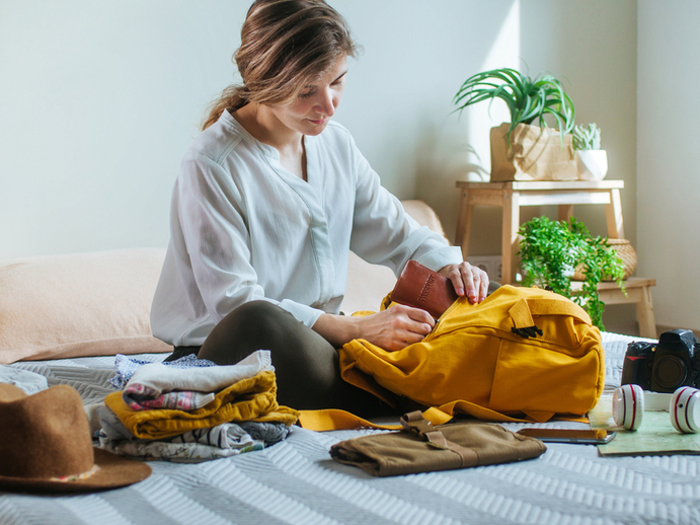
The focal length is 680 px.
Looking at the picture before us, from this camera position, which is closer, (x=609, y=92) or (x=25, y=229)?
(x=25, y=229)

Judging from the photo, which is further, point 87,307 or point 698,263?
point 698,263

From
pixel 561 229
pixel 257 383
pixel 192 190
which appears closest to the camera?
pixel 257 383

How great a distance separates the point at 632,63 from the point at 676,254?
2.65 feet

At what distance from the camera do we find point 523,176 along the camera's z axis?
2.21 m

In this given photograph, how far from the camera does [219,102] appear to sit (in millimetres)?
1340

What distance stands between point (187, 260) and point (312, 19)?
0.46 m

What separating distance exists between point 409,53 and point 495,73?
30 cm

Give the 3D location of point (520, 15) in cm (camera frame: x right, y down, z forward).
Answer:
(63, -91, 252)

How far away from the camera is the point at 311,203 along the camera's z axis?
125 cm

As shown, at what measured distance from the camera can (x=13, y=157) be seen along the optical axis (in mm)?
1693

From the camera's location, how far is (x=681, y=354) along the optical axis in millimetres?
1023

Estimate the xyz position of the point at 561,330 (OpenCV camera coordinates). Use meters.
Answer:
(0.31, 0.10, 0.99)

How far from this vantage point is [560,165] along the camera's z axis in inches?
90.0

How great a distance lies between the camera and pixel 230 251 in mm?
1116

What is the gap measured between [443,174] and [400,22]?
53 cm

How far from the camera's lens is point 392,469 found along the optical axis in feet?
2.41

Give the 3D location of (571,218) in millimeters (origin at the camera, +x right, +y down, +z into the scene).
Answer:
(750, -149, 2313)

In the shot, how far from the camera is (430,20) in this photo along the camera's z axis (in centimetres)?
234

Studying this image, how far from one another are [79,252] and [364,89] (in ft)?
3.38

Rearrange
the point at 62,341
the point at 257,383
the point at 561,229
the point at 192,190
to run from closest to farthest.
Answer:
the point at 257,383 → the point at 192,190 → the point at 62,341 → the point at 561,229

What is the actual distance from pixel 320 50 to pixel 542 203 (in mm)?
1342

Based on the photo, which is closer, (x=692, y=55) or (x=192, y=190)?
(x=192, y=190)
